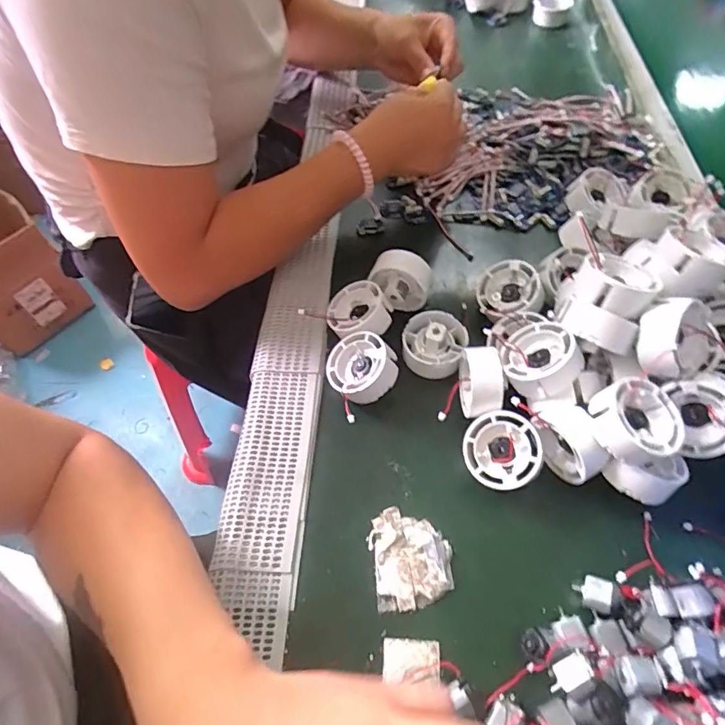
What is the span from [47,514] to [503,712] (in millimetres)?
300

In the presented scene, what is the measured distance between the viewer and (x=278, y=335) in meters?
0.44

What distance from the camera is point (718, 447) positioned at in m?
0.33

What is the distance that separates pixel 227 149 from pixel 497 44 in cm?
52.4

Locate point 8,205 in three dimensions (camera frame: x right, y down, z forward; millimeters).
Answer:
(-890, -395, 1217)

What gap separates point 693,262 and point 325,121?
0.45 m

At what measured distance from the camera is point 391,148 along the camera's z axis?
18.29 inches

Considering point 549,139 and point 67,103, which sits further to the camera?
point 549,139

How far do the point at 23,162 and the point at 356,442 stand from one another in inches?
17.00

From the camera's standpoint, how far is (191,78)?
366 mm

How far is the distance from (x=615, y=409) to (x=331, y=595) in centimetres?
22.7

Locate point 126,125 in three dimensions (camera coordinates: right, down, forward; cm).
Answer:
(-21.1, -21.2, 43.3)

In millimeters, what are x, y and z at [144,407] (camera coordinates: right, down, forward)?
(-558, 115, 1233)

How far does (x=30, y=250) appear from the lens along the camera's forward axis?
109.8 cm

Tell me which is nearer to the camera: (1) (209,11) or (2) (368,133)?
(2) (368,133)

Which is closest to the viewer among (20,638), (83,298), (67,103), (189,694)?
(189,694)

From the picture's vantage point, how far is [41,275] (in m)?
1.17

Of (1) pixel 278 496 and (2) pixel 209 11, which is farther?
(2) pixel 209 11

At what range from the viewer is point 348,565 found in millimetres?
339

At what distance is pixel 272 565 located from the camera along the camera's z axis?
339 millimetres

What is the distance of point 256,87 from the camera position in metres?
0.46

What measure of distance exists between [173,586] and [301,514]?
0.12 metres

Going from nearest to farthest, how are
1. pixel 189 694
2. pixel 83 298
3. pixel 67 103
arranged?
1. pixel 189 694
2. pixel 67 103
3. pixel 83 298
